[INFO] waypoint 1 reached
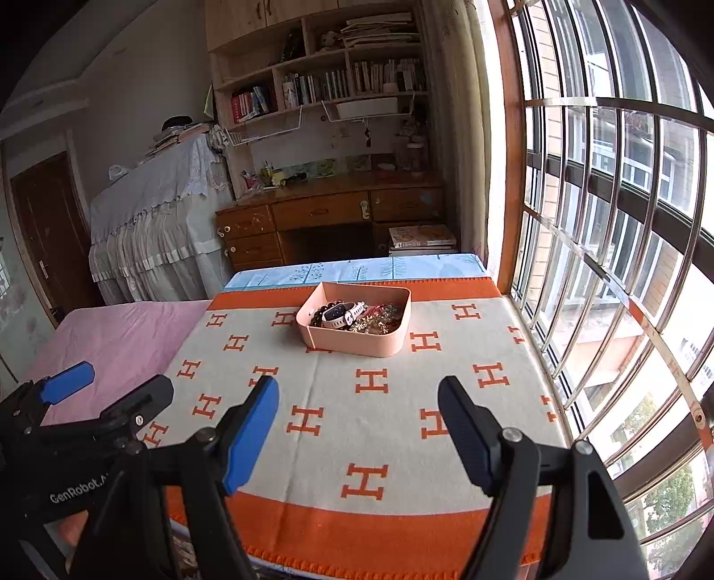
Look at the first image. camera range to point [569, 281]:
58.6 centimeters
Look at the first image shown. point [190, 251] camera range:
130.9 centimeters
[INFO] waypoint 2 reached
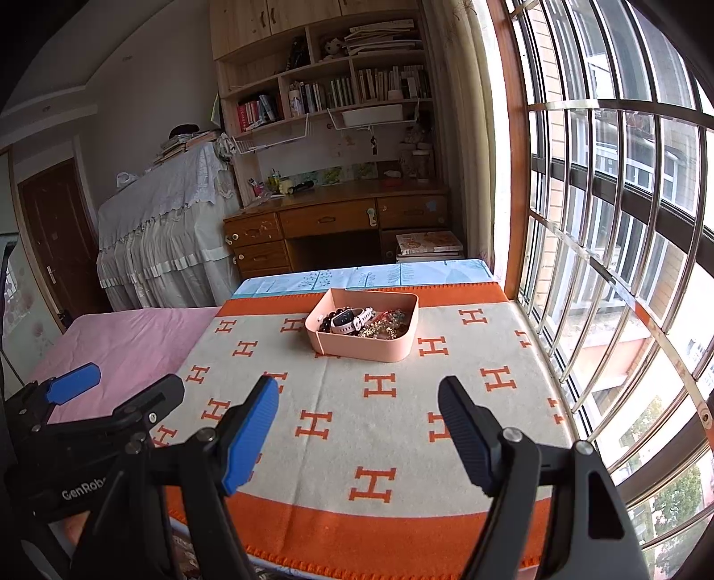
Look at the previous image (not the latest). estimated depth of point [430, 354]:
39.9 centimeters
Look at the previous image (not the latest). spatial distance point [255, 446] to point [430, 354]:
34.5 centimeters
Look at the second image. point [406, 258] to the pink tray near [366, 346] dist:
67.4 centimeters
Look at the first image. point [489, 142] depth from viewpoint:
57.2 centimeters
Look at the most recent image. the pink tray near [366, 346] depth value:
40.4 centimeters
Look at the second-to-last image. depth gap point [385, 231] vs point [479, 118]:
70.0 centimeters
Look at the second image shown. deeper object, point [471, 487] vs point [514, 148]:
point [514, 148]
